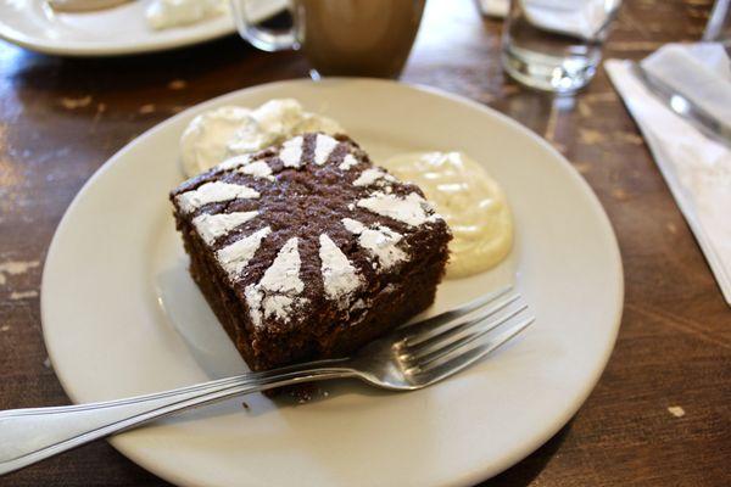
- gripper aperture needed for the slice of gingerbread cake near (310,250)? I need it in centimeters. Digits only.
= 7.4
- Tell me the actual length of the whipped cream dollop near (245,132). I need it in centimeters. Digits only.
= 6.4
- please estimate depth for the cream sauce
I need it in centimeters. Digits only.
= 31.0
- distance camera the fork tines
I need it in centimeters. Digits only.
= 26.9
